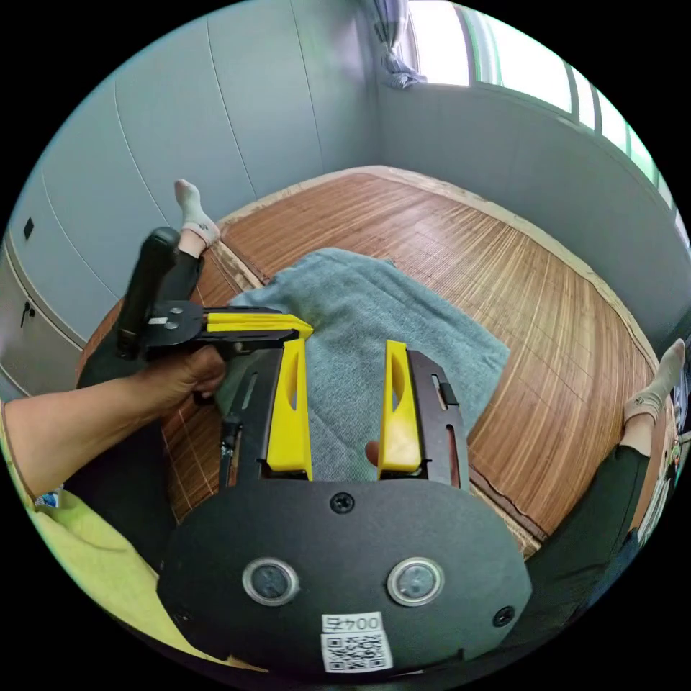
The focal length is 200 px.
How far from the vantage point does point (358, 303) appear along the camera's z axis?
11.50 inches

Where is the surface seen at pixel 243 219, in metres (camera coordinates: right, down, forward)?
(-0.381, -0.485, 0.600)

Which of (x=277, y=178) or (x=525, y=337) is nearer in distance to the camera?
(x=525, y=337)

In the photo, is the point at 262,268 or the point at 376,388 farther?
the point at 262,268

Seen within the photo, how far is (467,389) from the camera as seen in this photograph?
19.9 centimetres

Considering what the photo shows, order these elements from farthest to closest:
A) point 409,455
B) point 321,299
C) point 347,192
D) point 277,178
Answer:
point 277,178, point 347,192, point 321,299, point 409,455

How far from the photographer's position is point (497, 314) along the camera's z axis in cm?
30.5

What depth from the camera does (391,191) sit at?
59.6 cm

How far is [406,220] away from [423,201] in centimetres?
18.2

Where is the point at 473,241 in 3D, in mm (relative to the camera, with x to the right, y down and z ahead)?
(327, -282, 415)

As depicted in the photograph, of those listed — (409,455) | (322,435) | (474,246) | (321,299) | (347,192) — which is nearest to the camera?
(409,455)

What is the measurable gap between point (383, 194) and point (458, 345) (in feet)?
2.109

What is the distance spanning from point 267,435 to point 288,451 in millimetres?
11

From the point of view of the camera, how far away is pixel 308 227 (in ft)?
1.636

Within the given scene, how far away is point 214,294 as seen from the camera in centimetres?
40.8

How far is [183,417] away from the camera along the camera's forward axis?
0.275 metres

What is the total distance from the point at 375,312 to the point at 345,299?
5.1cm

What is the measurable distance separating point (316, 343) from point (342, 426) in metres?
0.118

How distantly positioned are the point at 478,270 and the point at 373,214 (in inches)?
13.20

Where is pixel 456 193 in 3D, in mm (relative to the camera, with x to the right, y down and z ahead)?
(430, -614, 573)

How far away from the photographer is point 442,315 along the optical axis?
0.264m

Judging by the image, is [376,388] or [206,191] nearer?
[376,388]

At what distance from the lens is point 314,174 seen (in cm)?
102.8
